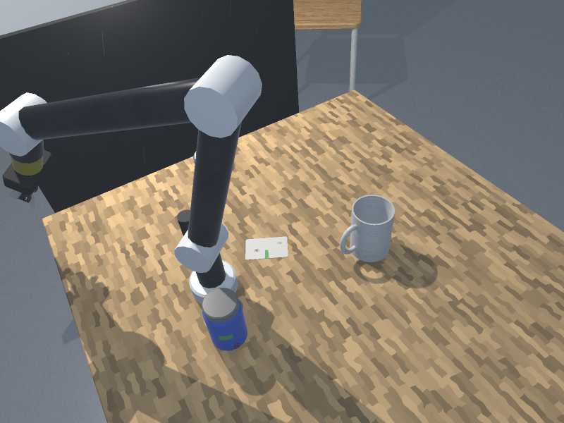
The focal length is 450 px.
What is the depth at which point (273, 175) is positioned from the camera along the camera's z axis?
108.2cm

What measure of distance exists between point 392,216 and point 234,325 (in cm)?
33.9

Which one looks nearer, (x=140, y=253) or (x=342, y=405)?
(x=342, y=405)

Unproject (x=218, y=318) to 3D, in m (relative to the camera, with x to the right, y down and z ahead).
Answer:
(-0.098, 0.165, 0.702)

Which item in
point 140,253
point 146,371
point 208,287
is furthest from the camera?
point 140,253

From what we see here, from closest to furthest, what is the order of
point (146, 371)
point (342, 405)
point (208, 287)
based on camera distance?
point (342, 405) → point (146, 371) → point (208, 287)

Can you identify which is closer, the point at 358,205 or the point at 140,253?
the point at 358,205

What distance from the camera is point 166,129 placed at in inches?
57.42

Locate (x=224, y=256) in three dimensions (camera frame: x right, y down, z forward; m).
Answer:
(-0.116, 0.092, 0.920)

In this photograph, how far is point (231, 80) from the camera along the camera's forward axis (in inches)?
19.77

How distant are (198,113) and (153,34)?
0.873 metres

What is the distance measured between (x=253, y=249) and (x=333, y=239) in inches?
6.53

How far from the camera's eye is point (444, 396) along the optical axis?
2.289 feet

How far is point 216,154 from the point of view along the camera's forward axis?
572mm

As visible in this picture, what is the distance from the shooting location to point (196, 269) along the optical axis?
771 mm

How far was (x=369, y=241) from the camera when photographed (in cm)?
84.2

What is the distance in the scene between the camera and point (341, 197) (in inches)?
39.95

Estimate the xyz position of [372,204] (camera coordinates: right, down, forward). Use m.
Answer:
(0.174, -0.014, 0.875)

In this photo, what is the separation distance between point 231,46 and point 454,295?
3.276 feet

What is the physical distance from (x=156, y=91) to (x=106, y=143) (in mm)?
915

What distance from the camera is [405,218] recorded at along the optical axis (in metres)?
0.959

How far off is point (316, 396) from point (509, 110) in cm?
207.2
